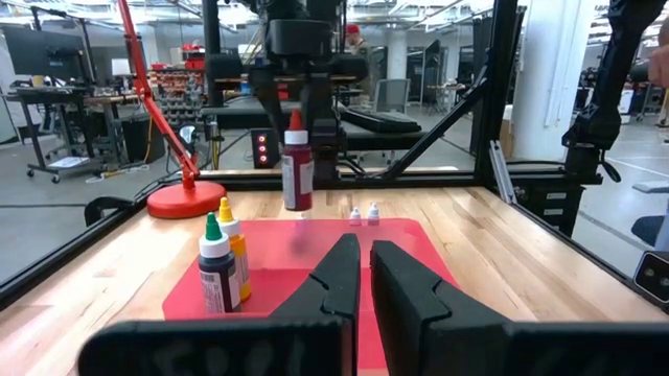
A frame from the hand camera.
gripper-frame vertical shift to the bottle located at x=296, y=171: down 6.1 cm
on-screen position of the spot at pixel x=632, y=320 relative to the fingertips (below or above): below
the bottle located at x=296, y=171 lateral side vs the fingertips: left
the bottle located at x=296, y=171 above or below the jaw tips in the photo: above
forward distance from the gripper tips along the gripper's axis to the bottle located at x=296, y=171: 29.2 cm
